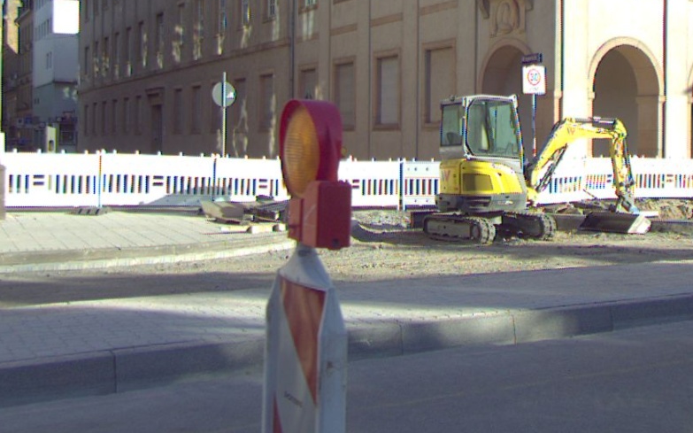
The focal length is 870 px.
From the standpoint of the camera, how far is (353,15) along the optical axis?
91.3ft

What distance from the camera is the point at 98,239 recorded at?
11584 mm

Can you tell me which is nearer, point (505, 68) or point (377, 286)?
point (377, 286)

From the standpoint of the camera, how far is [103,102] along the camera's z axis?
57.9 meters

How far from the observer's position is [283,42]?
3226cm

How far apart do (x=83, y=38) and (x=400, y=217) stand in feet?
174

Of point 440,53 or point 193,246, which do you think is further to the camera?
point 440,53

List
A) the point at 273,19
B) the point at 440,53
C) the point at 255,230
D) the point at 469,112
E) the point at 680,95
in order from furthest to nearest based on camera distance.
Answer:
the point at 273,19 → the point at 440,53 → the point at 680,95 → the point at 469,112 → the point at 255,230

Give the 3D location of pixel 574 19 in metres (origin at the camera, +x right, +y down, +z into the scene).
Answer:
(5.37, -4.44, 20.09)

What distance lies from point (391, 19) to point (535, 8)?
6462 mm

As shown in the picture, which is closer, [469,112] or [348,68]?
[469,112]

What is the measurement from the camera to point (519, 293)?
728cm

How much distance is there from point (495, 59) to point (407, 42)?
143 inches

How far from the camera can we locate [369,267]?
1071cm

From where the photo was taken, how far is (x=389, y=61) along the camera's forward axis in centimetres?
2653

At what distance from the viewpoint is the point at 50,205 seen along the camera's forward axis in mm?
15968

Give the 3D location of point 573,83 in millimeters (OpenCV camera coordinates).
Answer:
(5348, -3012, 20235)

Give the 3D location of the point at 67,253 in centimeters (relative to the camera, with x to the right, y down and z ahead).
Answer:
(-354, 44, 1123)

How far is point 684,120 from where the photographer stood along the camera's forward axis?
25.9 meters

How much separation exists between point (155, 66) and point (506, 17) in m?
29.7

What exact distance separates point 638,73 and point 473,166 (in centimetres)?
930

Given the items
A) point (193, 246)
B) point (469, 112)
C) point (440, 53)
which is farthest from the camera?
point (440, 53)

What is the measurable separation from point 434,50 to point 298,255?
1389 centimetres
